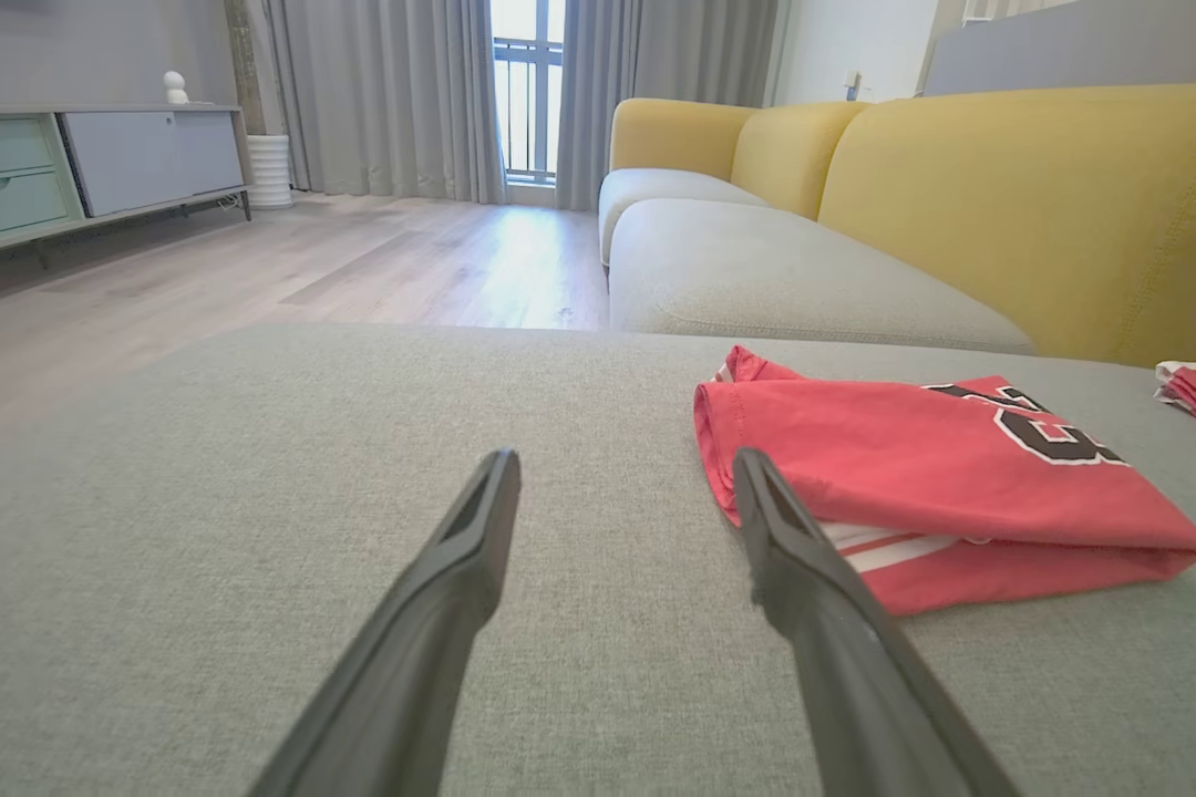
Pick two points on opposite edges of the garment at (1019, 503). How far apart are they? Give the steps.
True span ≈ 21.9 cm
Opposite edges: (705, 467), (1191, 523)
Span in the image = sqrt((1191 - 705)^2 + (523 - 467)^2) = 489 px
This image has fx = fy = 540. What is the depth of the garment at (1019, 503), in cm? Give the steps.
Depth = focal length * true span / span in the image = 540 * 21.9 / 489 = 24.2 cm
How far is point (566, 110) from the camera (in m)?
3.339
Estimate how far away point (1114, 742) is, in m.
0.180
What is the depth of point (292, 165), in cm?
335.6
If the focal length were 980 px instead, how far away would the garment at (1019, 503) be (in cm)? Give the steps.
Depth = focal length * true span / span in the image = 980 * 21.9 / 489 = 43.9 cm
